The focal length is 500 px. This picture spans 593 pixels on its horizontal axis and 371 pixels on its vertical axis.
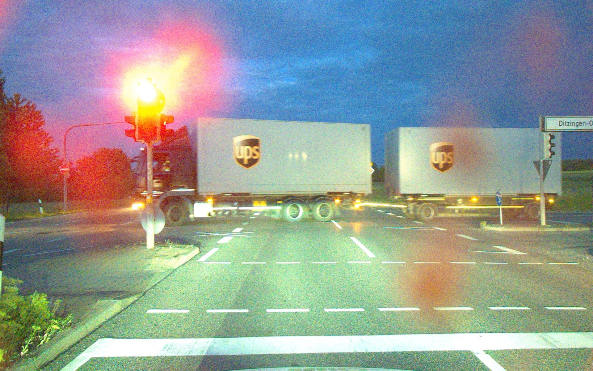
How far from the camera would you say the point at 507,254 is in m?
11.3

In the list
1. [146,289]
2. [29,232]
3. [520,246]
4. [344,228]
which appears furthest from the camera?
[29,232]

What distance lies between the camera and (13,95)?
3792cm

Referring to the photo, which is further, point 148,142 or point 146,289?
point 148,142

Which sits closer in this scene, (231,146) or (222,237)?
(222,237)

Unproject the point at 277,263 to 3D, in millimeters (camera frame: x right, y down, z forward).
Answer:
(-468, 1515, 9745)

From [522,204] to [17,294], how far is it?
22131 millimetres

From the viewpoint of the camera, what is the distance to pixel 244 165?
19.7 meters

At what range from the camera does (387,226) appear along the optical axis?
18478 millimetres

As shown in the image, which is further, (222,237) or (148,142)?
(222,237)

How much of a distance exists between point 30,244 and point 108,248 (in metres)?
3.39

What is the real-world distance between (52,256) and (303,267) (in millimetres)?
5810

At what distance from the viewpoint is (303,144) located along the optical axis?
20510mm

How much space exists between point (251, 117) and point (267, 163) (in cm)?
187

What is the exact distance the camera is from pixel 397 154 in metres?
23.2

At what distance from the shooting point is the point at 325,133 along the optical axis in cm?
2090

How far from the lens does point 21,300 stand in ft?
14.3

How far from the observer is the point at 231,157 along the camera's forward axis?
64.1 ft

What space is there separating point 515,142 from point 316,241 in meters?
13.1

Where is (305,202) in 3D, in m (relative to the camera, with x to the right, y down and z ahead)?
(0.16, 0.77, 20.54)

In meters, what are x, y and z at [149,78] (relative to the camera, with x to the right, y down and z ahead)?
(-3.20, -2.07, 10.45)

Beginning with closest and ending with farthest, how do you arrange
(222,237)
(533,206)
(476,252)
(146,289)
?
1. (146,289)
2. (476,252)
3. (222,237)
4. (533,206)

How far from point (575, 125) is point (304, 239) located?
11.0m
